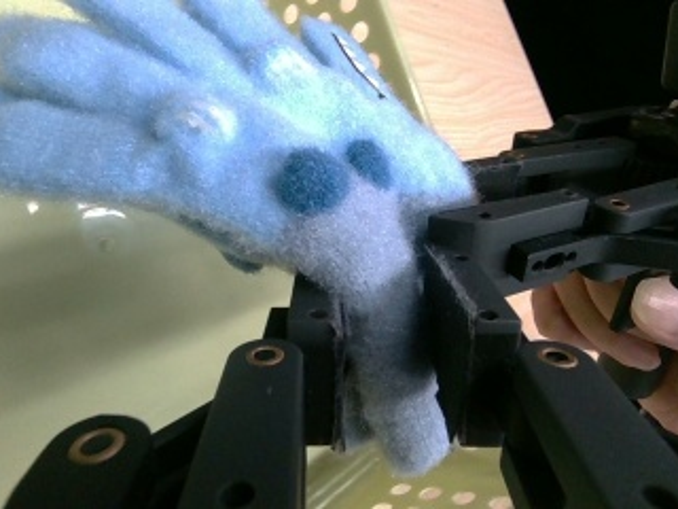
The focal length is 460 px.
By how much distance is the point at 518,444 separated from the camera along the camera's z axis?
0.07 m

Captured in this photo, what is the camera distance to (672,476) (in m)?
0.05

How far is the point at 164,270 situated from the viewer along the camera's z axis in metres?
0.18

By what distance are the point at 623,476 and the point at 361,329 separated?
0.06m

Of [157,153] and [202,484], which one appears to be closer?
[202,484]

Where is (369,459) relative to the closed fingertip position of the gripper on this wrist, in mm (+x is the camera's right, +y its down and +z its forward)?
(3, 83, 90)

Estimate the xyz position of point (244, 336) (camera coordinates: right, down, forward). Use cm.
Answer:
(-4.1, 3.5, 20.0)

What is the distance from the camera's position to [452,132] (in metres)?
0.40

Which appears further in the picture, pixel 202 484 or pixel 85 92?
pixel 85 92

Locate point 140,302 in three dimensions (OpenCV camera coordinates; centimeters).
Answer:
(-7.4, 1.8, 17.2)

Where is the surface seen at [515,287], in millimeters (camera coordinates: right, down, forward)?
(44, 8, 113)

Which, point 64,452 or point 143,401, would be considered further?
point 143,401

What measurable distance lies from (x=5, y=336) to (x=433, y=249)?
0.13m

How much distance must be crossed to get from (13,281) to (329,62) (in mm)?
120

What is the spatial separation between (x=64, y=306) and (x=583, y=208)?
16.0 cm

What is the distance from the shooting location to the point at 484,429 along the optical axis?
0.07 meters

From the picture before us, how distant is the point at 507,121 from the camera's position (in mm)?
500

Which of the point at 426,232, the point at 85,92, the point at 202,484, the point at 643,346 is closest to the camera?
the point at 202,484

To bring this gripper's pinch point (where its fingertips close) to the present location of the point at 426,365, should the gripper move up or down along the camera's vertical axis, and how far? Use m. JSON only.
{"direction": "down", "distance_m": 0.018}

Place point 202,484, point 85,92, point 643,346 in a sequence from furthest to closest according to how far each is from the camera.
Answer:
1. point 643,346
2. point 85,92
3. point 202,484

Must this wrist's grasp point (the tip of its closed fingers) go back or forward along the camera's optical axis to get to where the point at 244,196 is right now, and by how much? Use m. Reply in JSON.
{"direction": "back", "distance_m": 0.018}

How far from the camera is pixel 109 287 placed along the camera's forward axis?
0.17 m

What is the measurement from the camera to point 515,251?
10.8 centimetres

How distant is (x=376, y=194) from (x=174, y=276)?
0.360ft

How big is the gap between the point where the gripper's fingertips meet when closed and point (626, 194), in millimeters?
67

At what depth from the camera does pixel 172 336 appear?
17.8 centimetres

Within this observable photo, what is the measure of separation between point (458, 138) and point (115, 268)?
0.32m
